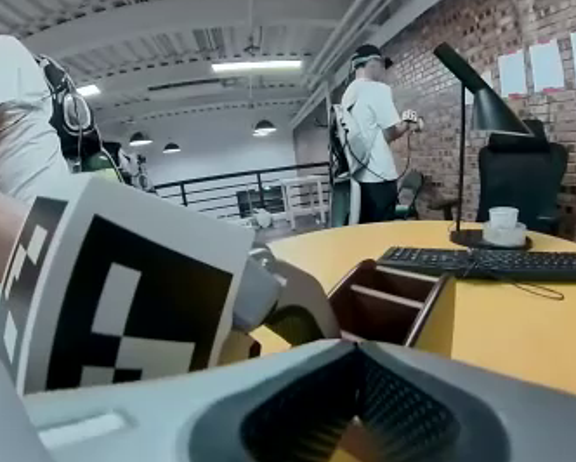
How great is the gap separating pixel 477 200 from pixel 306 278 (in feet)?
7.255

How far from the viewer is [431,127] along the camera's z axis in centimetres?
215.6

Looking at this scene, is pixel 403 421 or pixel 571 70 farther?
pixel 571 70

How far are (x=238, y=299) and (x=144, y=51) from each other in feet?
15.533

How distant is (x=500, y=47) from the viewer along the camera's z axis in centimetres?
115.6

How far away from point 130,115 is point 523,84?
623.5cm

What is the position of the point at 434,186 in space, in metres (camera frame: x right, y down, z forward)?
(1.452, -0.440, 2.313)

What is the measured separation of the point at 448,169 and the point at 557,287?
2112 mm

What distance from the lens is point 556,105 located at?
899 millimetres

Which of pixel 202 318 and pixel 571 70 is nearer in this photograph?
pixel 202 318

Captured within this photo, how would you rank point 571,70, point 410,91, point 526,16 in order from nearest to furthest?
point 571,70 → point 526,16 → point 410,91

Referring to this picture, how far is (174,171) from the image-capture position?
208.54 inches

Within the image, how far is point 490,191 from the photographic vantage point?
3.890ft

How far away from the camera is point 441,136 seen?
80.44 inches

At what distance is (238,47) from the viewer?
3.749 meters

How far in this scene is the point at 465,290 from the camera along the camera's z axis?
15.40 inches

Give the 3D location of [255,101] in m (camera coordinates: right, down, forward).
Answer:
(-0.708, -2.491, 4.870)

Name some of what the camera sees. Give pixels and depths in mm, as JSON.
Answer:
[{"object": "box", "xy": [391, 301], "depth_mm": 234}]
